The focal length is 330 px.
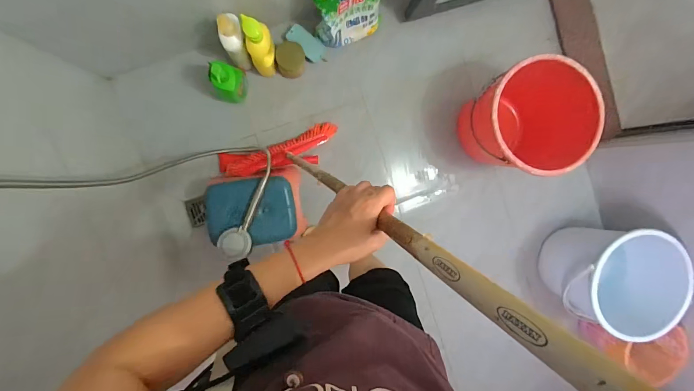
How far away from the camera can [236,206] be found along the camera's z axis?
3.366 feet

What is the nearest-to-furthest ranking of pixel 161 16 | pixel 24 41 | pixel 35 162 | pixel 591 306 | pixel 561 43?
1. pixel 35 162
2. pixel 24 41
3. pixel 161 16
4. pixel 591 306
5. pixel 561 43

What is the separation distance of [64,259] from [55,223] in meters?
0.08

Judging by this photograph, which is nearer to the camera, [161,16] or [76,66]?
[76,66]

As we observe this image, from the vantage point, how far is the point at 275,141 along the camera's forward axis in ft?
3.89

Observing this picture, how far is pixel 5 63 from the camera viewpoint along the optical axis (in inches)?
25.81

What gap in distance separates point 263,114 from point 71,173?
0.58m

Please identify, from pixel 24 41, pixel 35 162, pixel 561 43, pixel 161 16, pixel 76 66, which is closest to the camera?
pixel 35 162

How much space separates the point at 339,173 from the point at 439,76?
1.817 ft

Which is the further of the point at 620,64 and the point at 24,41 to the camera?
the point at 620,64

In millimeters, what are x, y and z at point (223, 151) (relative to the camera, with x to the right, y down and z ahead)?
(-413, -146, 1114)

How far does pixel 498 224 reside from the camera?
1.38m

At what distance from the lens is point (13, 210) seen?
24.33 inches

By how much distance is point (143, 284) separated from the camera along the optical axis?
3.034 feet

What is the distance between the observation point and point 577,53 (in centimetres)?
129.4

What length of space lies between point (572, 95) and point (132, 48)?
4.367 feet

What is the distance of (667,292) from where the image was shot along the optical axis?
46.31 inches

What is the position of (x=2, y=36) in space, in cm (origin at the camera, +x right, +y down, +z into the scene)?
(-69.8, -32.3, 67.7)

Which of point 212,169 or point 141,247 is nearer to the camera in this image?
point 141,247

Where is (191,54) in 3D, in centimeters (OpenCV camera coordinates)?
(-49.8, -45.0, 106.7)

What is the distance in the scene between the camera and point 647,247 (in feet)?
3.96

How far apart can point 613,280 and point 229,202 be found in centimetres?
151.3

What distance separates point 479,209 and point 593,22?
2.820ft
